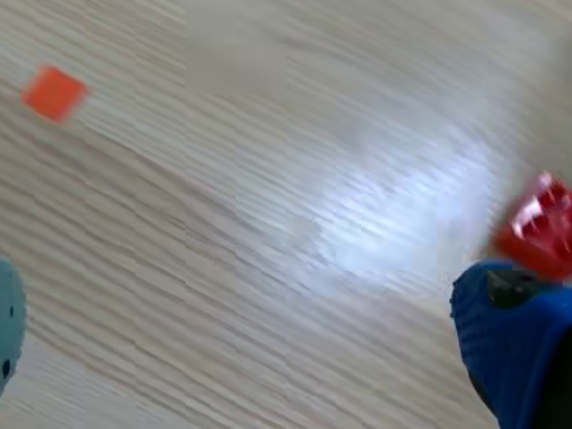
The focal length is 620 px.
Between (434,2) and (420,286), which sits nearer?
(420,286)

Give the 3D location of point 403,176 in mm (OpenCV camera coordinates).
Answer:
(51, -16, 271)

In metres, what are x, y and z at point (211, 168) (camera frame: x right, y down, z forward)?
(-0.031, -0.018, 0.258)

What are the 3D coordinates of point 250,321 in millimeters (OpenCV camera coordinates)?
(-14, 42, 239)

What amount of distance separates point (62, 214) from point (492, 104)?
19.7cm

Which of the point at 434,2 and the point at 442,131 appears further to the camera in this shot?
the point at 434,2

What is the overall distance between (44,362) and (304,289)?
10.2 centimetres

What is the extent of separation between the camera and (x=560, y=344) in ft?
0.298

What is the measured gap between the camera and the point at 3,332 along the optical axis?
11.4 cm

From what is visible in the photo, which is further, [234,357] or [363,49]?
[363,49]

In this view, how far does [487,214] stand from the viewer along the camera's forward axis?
27.2cm

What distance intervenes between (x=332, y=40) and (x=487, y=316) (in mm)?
205

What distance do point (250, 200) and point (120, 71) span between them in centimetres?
7.8

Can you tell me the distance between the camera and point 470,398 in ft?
0.800

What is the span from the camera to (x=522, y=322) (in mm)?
97

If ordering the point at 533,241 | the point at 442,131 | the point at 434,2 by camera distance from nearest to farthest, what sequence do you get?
the point at 533,241 < the point at 442,131 < the point at 434,2

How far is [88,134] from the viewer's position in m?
0.254

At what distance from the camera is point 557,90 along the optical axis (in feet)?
0.984

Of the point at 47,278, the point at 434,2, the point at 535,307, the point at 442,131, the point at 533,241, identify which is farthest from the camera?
the point at 434,2

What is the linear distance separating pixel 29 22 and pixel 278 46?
0.106 metres

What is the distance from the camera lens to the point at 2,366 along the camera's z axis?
0.382 ft

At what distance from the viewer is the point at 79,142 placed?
252mm

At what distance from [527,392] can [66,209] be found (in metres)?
0.194
